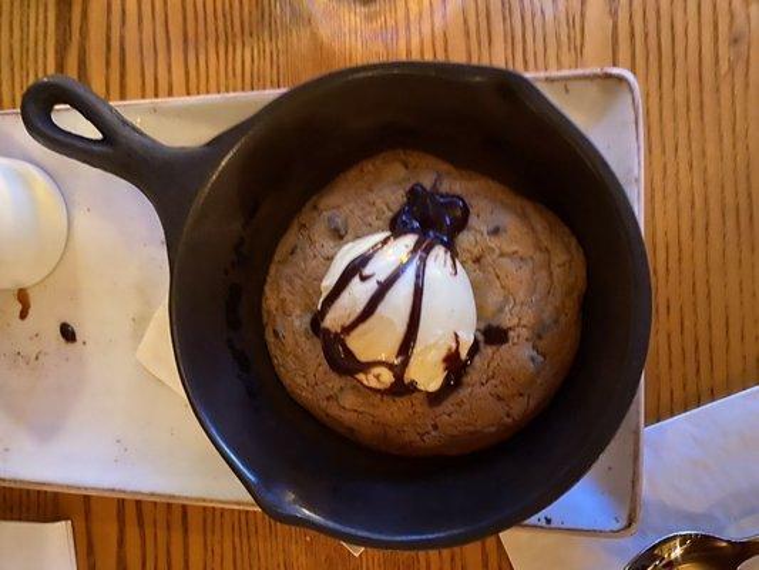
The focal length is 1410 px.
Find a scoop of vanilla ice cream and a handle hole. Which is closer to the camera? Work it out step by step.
Scoop of vanilla ice cream: at (396, 311), depth ≈ 46.1 cm
Handle hole: at (76, 123), depth ≈ 54.0 cm
Depths: 46.1 < 54.0
Closer: scoop of vanilla ice cream
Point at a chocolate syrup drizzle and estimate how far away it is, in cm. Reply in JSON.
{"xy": [430, 234], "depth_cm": 48.6}
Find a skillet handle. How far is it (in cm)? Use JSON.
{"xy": [123, 150], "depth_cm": 45.3}
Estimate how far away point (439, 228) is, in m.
0.489
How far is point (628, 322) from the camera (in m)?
0.449
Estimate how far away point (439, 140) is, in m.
0.495
